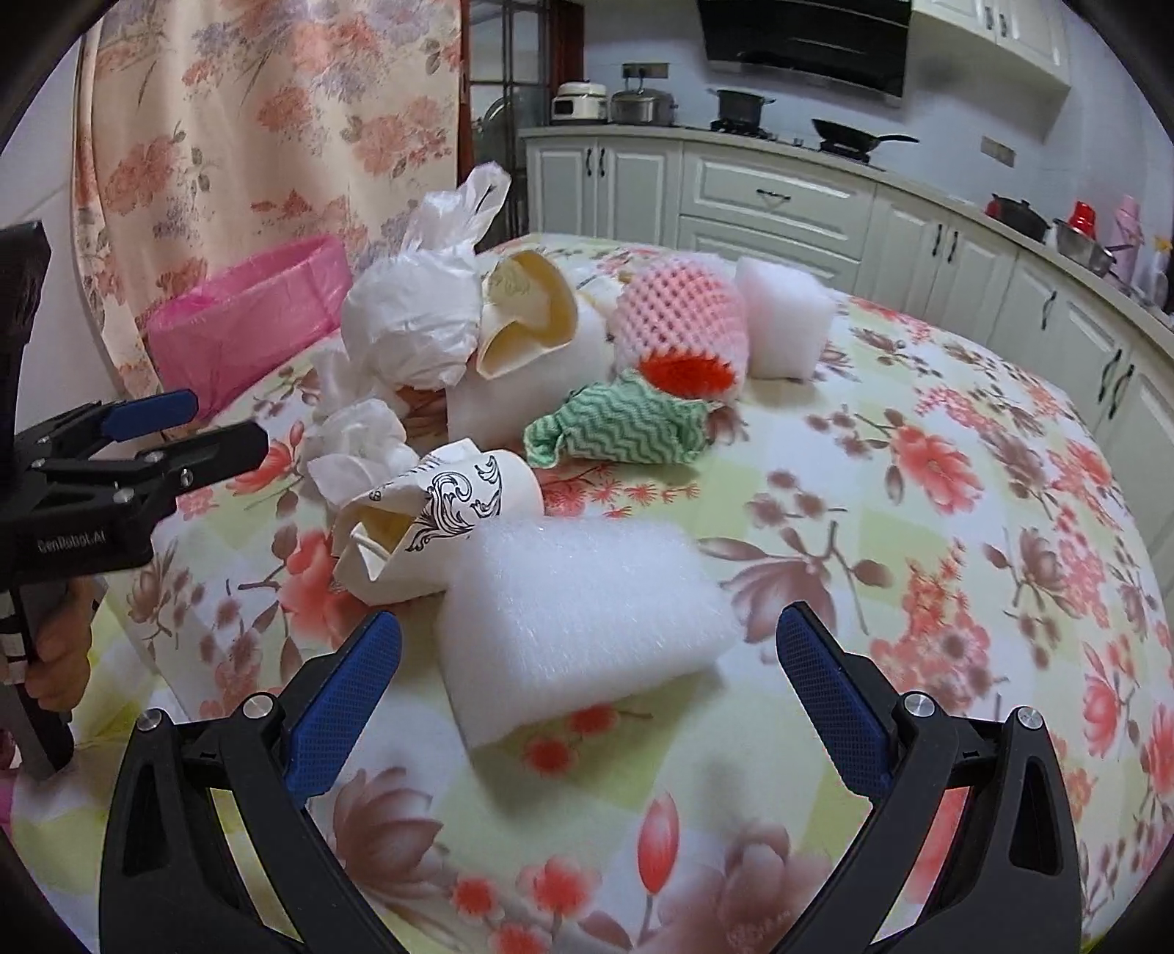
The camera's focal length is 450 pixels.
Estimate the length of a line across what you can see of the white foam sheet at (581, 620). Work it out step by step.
True size ≈ 5.9 cm
Edges: (546, 516), (609, 703)
Apparent size = √((609 - 546)² + (703 - 516)²) = 197 px
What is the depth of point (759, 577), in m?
0.177
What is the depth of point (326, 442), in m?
0.172
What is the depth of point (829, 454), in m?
0.231
